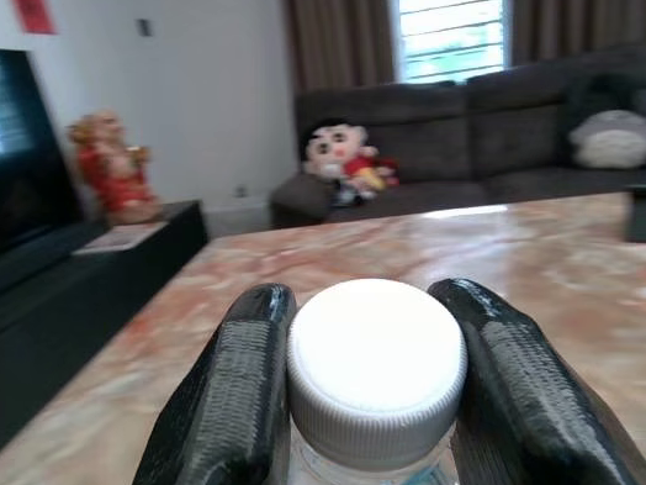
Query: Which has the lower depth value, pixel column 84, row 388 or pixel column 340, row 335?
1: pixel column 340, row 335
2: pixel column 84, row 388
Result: 1
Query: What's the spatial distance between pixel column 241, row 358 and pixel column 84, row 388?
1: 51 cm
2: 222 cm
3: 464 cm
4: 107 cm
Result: 1
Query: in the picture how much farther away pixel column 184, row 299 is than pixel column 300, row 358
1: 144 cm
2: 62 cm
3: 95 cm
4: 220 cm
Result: 2
